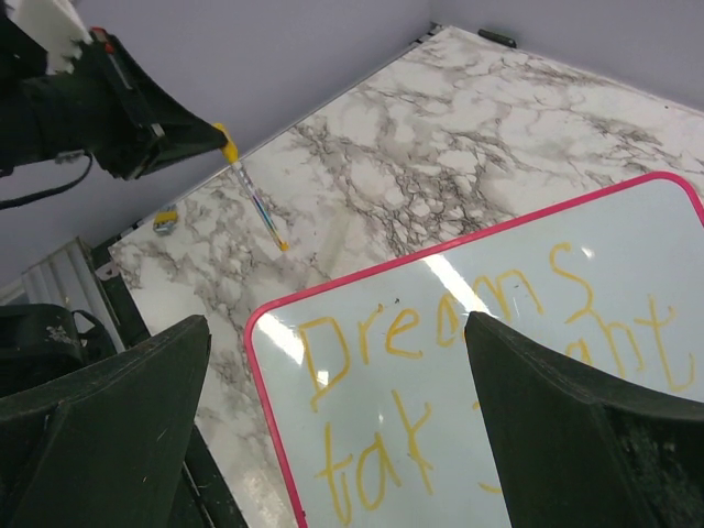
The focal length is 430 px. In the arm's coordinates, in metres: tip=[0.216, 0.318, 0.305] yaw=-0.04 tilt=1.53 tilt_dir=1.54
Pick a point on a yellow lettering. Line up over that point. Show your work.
Yellow lettering: pixel (653, 323)
Going straight down, the gripper lands at: (399, 456)
Offset right in the picture: about 0.187 m
Offset up in the picture: about 0.075 m
Picture right, in the arm's axes = (cos(yaw), sin(yaw)) = (cos(-0.04), sin(-0.04)) = (0.999, -0.040)
Picture up, in the arm's axes = (-sin(yaw), cos(yaw)) = (0.040, 0.999)
Move = offset right * picture right + offset up * picture up = 0.187 * (0.999, -0.040) + 0.075 * (0.040, 0.999) = (0.190, 0.067) m
New position = tip + move = (0.216, 0.318) + (0.190, 0.067) = (0.406, 0.385) m
Distance to move = sqrt(0.190^2 + 0.067^2) = 0.201 m
Lined up already (within 0.02 m)? 0.201 >= 0.02, so no
